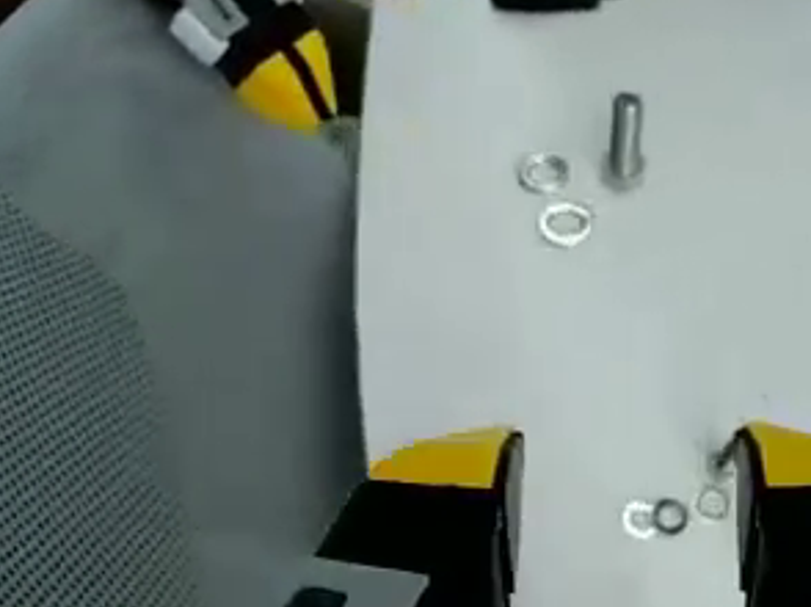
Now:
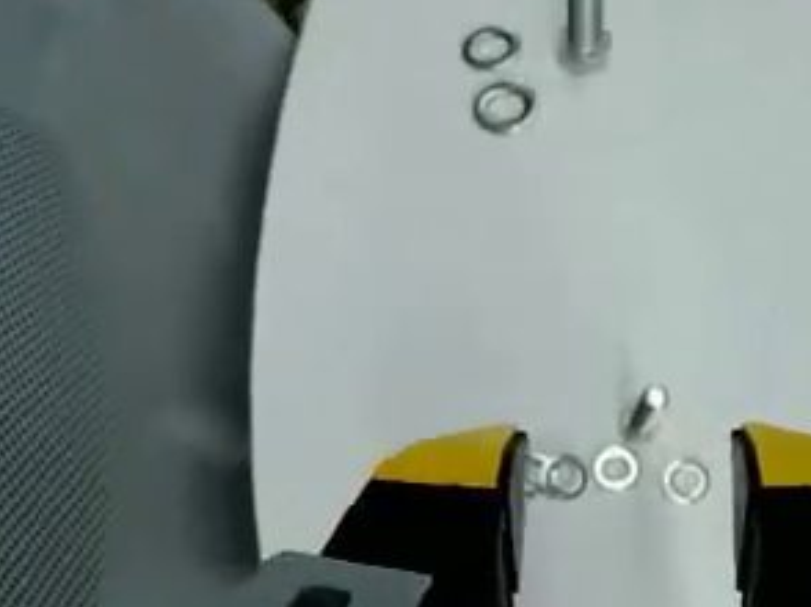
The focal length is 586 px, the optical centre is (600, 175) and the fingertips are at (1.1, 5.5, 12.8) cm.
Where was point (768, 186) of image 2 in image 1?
[790, 269]
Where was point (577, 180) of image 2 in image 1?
[635, 281]
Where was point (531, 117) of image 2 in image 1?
[586, 232]
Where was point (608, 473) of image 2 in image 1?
[663, 520]
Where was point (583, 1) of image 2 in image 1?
[625, 131]
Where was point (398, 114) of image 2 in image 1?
[469, 235]
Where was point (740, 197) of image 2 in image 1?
[769, 281]
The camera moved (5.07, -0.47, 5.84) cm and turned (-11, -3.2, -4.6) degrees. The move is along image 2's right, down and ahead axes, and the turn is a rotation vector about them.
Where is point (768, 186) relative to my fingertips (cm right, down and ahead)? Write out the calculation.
In image 1: (790, 269)
Lens distortion: too large to triangulate
Estimated depth ~ 29.9 cm
Right of the camera ~ 8.8 cm
Down from the camera ~ 0.6 cm
From the fingertips = (right, down, depth) - fingertips = (8.8, 0.6, 29.9) - (1.1, 5.5, 12.8) = (7.7, -4.9, 17.1) cm
Is that point where the fingertips would close? no
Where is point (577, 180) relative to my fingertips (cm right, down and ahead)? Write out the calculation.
In image 1: (635, 281)
Lens distortion: small
Corrected for the turn = (635, 281) rotated by (11, 3.2, 4.6) degrees = (663, 171)
Disparity in x = 663 - 577 = 86 px
Pixels from centre = 663 - 600 = 63 px
Depth = (focal length * move right - pixels from centre * move ahead) / disparity = (586 * 5.07 - 63 * 5.84) / 86 = (2971.02 - 367.92) / 86 = 2603.1 / 86 = 30.3 cm
Right of the camera = (x - centre x) * depth / focal length = (577 - 600) * 30.3 / 586 = -1.2 cm
Down from the camera = (y - centre y) * depth / focal length = (180 - 175) * 30.3 / 586 = 0.3 cm
From the fingertips = (right, down, depth) - fingertips = (-1.2, 0.3, 30.3) - (1.1, 5.5, 12.8) = (-2.3, -5.2, 17.5) cm
Is that point where the fingertips would close? no
